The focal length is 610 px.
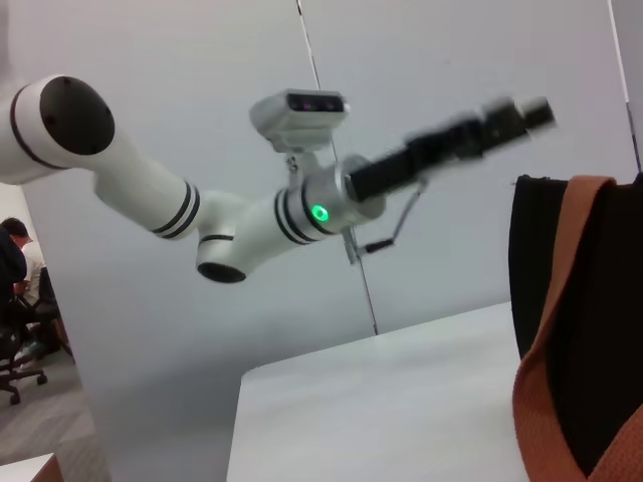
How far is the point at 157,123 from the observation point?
2.536ft

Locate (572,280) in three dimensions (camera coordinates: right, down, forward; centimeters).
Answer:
(13.3, 2.1, 33.5)

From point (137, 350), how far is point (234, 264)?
0.989 ft

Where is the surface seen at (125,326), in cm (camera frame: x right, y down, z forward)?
(-26.2, 10.9, 79.0)

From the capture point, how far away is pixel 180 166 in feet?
2.560

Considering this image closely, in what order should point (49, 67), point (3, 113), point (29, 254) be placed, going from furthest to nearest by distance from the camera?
point (29, 254)
point (49, 67)
point (3, 113)

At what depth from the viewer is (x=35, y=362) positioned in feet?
12.866

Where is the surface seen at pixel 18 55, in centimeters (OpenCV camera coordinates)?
(-37.6, -22.7, 74.6)

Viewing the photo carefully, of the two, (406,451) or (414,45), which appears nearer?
(406,451)

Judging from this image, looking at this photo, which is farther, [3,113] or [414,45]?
[414,45]

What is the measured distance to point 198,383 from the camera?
806 mm

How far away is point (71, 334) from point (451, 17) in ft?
2.093

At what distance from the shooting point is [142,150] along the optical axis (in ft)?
2.540

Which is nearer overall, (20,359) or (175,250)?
(175,250)

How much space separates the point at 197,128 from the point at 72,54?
0.559ft

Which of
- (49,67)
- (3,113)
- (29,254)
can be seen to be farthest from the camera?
(29,254)

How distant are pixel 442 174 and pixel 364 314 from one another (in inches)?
8.54

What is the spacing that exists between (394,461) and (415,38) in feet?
1.794

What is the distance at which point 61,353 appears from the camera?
407.0 cm

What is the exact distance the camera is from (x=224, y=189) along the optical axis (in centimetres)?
78.9

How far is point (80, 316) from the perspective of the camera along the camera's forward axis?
2.567 ft

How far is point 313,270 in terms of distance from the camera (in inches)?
31.90

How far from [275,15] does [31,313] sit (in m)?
3.490
